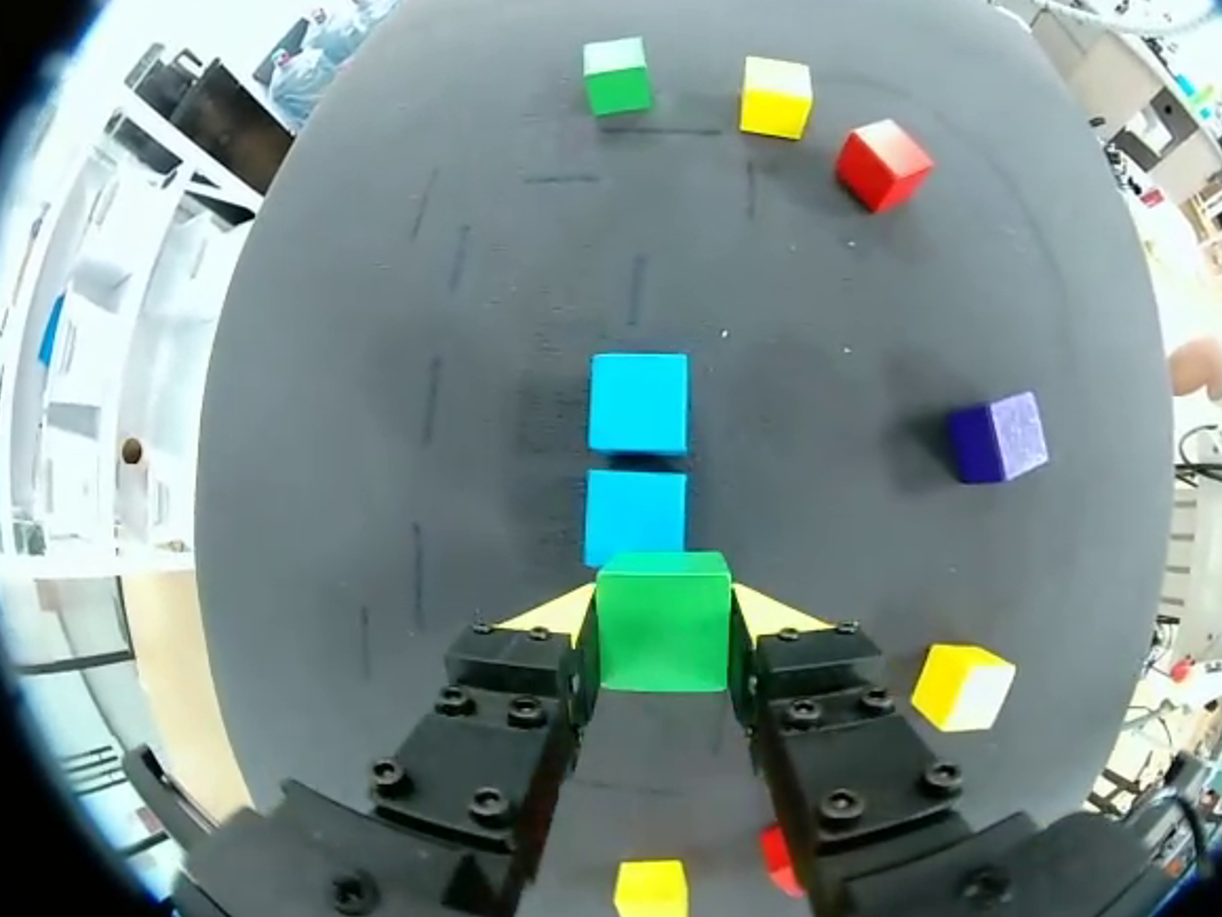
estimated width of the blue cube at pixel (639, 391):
30 millimeters
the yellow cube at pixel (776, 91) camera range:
153 millimeters
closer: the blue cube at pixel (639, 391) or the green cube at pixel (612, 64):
the blue cube
